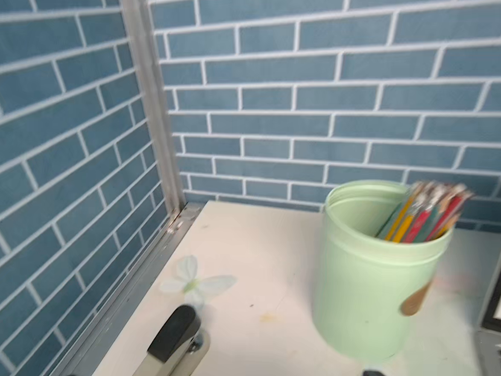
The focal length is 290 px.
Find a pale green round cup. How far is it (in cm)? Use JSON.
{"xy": [373, 272], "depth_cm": 25.6}
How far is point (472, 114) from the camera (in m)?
0.40
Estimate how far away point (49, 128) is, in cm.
35.2
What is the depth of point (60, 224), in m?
0.38
